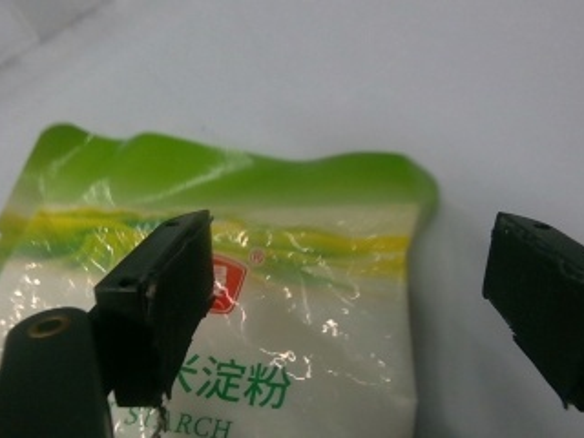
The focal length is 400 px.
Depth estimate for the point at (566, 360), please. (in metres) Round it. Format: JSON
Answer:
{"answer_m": 0.07}
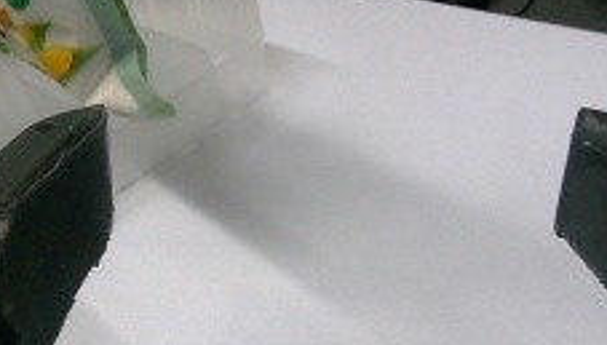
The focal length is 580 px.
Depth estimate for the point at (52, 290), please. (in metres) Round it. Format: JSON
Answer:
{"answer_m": 0.07}
